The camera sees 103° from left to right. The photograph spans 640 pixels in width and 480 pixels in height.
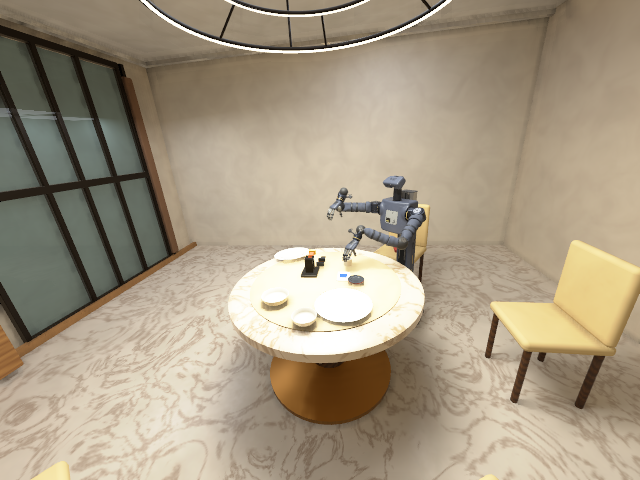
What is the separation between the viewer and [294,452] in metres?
1.502

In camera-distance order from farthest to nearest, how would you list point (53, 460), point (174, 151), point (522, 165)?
point (174, 151)
point (522, 165)
point (53, 460)

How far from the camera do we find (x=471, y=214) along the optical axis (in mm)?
3997

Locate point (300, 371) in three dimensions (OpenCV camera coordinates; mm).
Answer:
(-148, 995, 1934)

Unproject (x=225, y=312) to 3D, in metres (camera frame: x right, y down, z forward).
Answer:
(-1.051, 0.806, 2.842)

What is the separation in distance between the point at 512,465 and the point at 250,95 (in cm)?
469.0

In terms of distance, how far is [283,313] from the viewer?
4.846ft

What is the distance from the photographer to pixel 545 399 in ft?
5.598

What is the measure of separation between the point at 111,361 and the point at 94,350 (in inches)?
12.34

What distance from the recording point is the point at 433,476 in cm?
135.6

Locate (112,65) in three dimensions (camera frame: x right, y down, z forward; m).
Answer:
(-2.680, -2.253, 3.300)

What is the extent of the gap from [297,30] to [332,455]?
13.636 ft

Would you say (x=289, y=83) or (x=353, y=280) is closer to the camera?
(x=353, y=280)

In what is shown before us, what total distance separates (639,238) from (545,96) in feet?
6.705

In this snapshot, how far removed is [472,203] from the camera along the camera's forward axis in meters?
3.937

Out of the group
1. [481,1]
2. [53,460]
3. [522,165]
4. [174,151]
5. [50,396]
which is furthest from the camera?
[174,151]

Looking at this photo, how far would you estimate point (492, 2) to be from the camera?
108.43 inches

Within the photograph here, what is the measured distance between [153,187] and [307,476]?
4.147 metres

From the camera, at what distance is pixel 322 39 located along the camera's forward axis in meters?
3.388

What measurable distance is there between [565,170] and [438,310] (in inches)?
83.71

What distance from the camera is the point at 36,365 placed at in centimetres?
227.1

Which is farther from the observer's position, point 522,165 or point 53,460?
point 522,165
